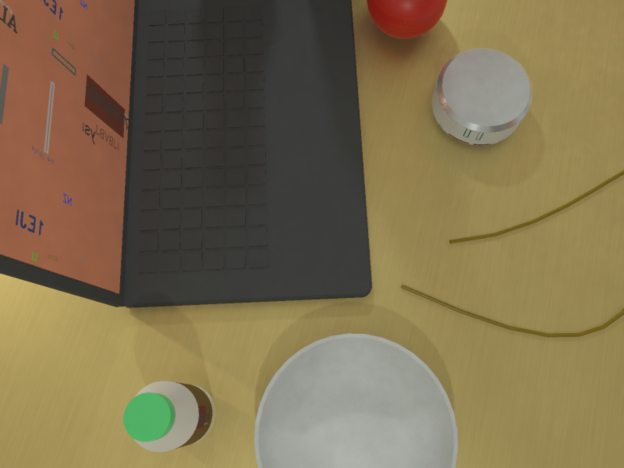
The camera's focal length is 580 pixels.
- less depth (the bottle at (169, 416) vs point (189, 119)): The bottle at (169, 416).
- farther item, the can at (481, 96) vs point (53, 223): The can at (481, 96).
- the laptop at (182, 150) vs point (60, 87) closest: Point (60, 87).
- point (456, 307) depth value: 49.4cm.
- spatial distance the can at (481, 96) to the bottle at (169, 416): 36.7cm.
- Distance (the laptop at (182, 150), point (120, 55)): 10.3cm.
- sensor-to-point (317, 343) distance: 45.2cm.
